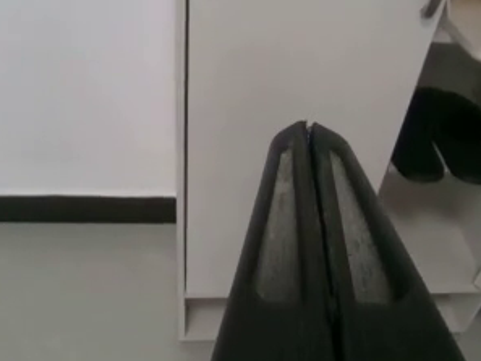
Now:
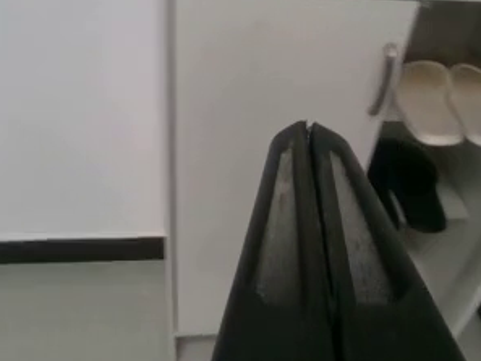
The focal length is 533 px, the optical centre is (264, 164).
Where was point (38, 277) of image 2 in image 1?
[37, 236]
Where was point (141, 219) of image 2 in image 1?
[152, 176]
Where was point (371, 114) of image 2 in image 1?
[425, 15]
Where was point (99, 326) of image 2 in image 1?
[102, 289]
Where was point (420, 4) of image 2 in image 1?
out of view
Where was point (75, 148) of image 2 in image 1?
[79, 88]
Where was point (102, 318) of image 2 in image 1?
[106, 281]
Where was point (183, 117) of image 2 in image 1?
[202, 6]
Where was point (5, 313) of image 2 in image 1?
[0, 272]
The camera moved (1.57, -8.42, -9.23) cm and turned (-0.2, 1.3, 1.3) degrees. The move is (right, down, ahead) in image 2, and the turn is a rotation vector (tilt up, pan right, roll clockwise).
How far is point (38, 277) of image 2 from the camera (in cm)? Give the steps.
Match in image 1: (37, 236)
Lens distortion: small
Without the rotation = (37, 236) rotated by (0.2, -1.3, -1.3) degrees = (24, 240)
Parallax in y = 240 - 277 = -37 px
Pixels from centre = 240 - 164 = 76 px
Depth = (focal length * move down - pixels from centre * move ahead) / parallax = (533 * (-8.42) - 76 * (-9.23)) / (-37) = (-4487.86 - (-701.48)) / (-37) = -3786.38 / (-37) = 102.3 cm
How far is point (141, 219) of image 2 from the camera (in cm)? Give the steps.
Match in image 1: (152, 176)
Lens distortion: small
Without the rotation = (152, 176) rotated by (0.2, -1.3, -1.3) degrees = (140, 177)
Parallax in y = 177 - 219 = -42 px
Pixels from centre = 177 - 164 = 13 px
Depth = (focal length * move down - pixels from centre * move ahead) / parallax = (533 * (-8.42) - 13 * (-9.23)) / (-42) = (-4487.86 - (-119.99)) / (-42) = -4367.87 / (-42) = 104.0 cm
